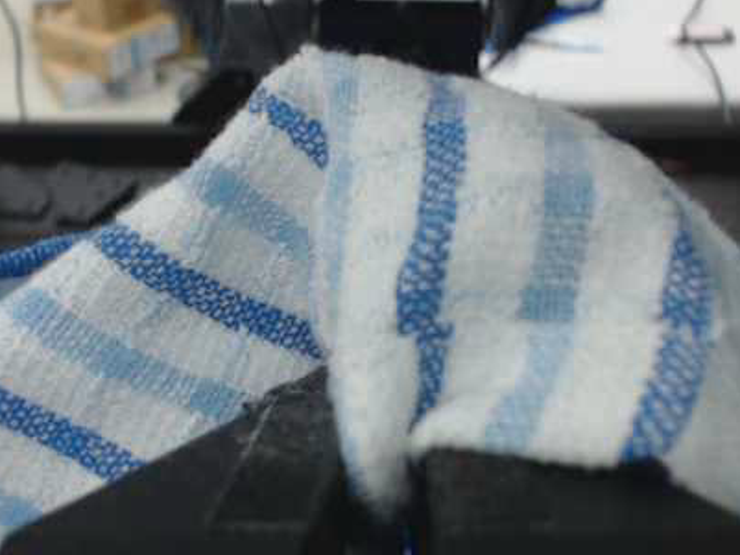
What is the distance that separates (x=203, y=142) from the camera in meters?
0.823

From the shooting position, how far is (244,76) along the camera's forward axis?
833 millimetres

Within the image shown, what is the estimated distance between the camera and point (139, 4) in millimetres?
3016

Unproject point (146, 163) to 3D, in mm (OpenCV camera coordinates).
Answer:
(-152, -78, 824)

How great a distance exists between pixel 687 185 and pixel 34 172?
0.435 meters

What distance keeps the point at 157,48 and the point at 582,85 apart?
218.2 centimetres

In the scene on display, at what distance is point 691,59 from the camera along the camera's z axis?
1.025 metres

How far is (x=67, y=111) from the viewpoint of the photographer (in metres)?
2.882

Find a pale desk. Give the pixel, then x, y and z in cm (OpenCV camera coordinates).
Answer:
(667, 28), at (26.7, -22.4, 108.6)

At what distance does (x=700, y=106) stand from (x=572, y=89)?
4.01 inches

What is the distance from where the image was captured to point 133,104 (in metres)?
2.944

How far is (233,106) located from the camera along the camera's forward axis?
0.843 meters

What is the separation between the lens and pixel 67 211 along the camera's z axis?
76.4 cm

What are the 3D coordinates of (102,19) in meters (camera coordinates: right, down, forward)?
(-0.647, -0.625, 2.947)

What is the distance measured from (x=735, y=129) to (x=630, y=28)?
301 mm
